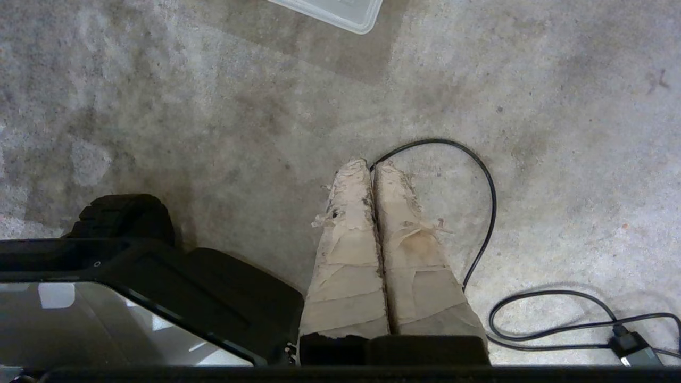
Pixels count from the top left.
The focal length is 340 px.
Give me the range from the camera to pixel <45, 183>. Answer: 51.5 cm, roughly.
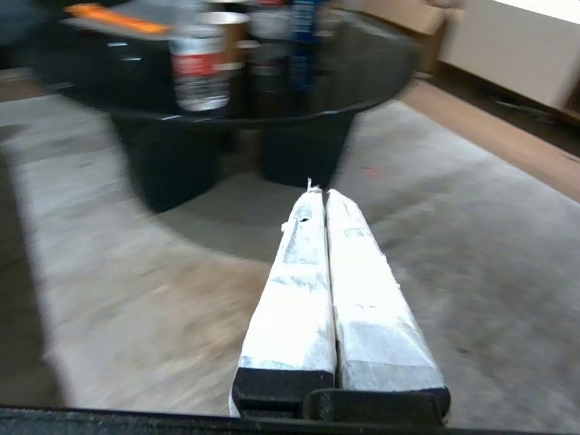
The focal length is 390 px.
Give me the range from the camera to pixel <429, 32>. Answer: 193.0 cm, roughly.
